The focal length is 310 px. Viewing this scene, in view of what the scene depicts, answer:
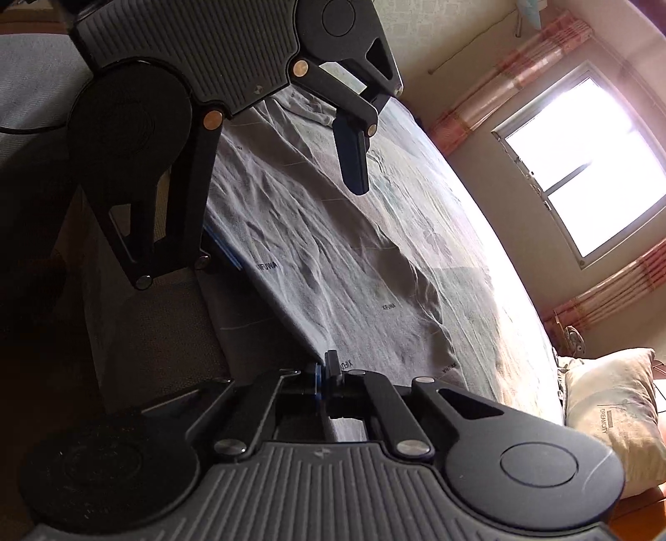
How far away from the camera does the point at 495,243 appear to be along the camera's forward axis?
3.688 feet

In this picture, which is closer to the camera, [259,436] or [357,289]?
[259,436]

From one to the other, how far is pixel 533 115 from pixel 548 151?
0.377m

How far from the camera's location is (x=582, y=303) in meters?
1.744

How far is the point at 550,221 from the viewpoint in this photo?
1993mm

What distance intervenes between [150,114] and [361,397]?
11.4 cm

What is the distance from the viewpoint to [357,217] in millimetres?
282

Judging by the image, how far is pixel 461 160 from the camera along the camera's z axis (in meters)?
2.403

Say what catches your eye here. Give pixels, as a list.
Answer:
- bright window (583,166)
- cream pillow (612,416)

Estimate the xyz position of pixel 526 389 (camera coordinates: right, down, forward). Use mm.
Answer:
(390, 200, 476)

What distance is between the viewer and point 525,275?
2134 mm

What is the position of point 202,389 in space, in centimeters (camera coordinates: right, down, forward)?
(-3.7, 3.2, 8.6)

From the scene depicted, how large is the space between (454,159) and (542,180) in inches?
33.40

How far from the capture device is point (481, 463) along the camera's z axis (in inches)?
1.79

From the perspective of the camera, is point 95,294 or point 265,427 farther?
point 95,294

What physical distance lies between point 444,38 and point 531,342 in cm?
253.9

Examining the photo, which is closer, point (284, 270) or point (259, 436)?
point (259, 436)

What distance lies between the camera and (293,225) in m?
0.230
